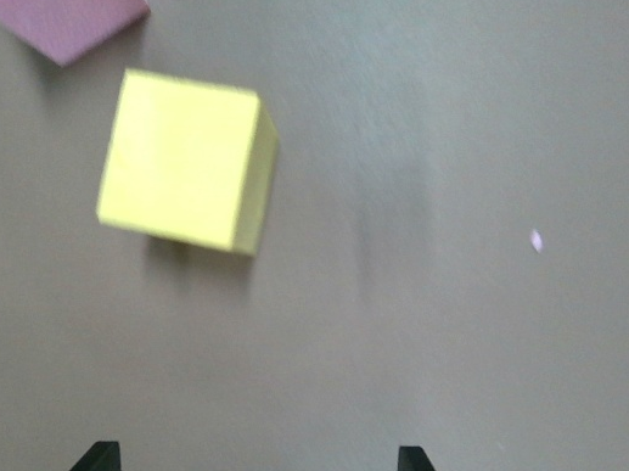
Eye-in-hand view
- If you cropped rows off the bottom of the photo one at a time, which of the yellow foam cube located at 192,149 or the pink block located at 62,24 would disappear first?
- the yellow foam cube
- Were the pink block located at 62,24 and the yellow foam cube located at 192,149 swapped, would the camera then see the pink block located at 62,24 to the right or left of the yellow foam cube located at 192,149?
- right
